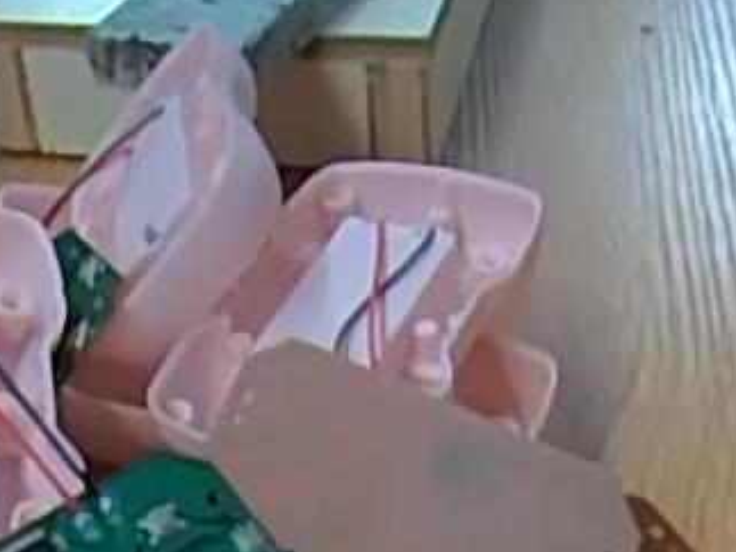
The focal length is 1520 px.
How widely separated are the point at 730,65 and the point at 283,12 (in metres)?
0.154

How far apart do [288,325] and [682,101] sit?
18.5 cm

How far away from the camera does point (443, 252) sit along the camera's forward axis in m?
0.315

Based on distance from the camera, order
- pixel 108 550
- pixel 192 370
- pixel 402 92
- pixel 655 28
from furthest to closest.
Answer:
pixel 655 28, pixel 402 92, pixel 192 370, pixel 108 550

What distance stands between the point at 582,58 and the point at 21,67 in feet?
0.561

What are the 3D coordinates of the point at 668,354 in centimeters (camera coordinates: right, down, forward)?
(6.7, 1.7, 34.7)

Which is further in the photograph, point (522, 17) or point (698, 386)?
point (522, 17)

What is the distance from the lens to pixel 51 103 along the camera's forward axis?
1.394 feet

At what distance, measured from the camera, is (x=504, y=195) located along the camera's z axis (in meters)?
0.323

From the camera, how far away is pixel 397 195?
33.5cm

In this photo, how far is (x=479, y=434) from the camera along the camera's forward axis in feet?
0.853

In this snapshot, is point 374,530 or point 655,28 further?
point 655,28

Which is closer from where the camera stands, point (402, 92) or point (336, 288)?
point (336, 288)

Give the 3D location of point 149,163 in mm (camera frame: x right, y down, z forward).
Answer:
(-48, -25, 332)

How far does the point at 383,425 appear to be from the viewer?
265 millimetres

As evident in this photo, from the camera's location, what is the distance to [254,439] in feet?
0.887

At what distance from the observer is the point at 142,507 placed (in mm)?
259

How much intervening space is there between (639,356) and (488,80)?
0.140 metres

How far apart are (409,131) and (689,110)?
0.086m

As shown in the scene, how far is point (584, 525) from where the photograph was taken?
252 millimetres

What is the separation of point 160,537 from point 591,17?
285 mm

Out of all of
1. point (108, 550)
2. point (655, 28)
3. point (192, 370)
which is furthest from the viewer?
point (655, 28)

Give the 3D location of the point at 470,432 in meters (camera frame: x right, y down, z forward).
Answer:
(0.017, 0.026, 0.261)
